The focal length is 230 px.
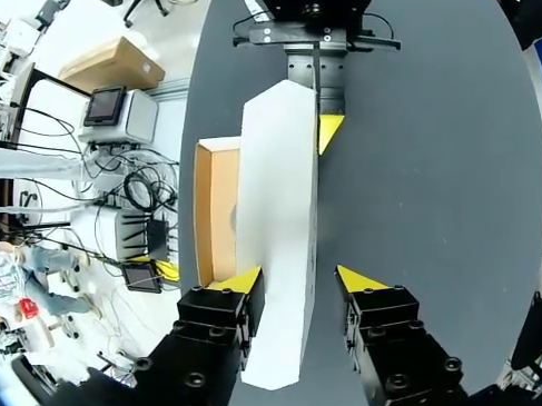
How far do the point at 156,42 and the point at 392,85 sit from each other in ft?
5.19

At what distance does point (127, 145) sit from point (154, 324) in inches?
42.00

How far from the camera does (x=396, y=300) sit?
0.08 meters

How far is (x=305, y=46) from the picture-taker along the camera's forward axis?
5.83 inches

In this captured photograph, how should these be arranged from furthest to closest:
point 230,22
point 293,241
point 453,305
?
point 230,22 → point 453,305 → point 293,241

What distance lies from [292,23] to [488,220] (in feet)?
1.27

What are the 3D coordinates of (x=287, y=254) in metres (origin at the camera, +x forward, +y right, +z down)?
(0.137, 0.009, 0.030)

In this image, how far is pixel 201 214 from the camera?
30.1cm

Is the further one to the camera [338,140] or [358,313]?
[338,140]

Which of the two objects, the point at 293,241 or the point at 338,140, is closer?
the point at 293,241

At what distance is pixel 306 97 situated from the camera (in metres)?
0.13

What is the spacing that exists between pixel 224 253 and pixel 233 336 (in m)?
0.25

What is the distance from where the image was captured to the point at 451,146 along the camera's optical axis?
0.26 meters

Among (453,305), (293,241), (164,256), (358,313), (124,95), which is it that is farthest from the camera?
(164,256)

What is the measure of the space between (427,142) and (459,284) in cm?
22.9

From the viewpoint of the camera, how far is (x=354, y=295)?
0.08 metres

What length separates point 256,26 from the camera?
14.2 centimetres

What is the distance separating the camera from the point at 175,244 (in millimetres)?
1064

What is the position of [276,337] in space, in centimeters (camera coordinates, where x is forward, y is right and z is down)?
(14.1, 0.1, 9.2)

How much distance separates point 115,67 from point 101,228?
757mm

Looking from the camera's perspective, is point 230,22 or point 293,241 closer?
point 293,241

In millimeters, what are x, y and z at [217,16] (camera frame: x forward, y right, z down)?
(313, -109, -327)

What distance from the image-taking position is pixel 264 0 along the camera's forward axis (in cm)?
10.8
